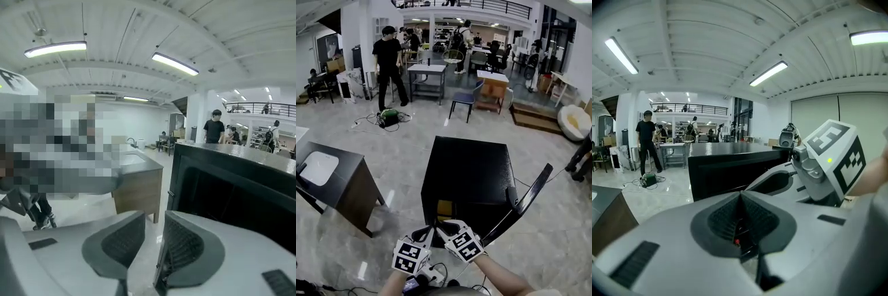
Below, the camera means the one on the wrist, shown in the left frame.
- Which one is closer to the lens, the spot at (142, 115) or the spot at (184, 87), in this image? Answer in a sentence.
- Between the spot at (142, 115) and the spot at (184, 87), the one that comes first in depth is the spot at (184, 87).
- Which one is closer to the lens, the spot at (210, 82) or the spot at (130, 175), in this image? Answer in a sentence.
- Between the spot at (210, 82) and the spot at (130, 175), the one that comes first in depth is the spot at (130, 175).
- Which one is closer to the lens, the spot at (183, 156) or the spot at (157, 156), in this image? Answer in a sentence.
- Between the spot at (183, 156) and the spot at (157, 156), the one that comes first in depth is the spot at (183, 156).
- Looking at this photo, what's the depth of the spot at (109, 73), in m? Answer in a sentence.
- In this image, the depth of the spot at (109, 73) is roughly 2.98 metres.
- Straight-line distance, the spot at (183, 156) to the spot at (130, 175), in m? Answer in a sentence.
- A straight line from the spot at (183, 156) to the spot at (130, 175) would be 0.72 metres long.
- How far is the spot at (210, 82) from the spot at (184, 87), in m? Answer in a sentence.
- The Euclidean distance from the spot at (210, 82) to the spot at (184, 87) measures 1.03 metres.
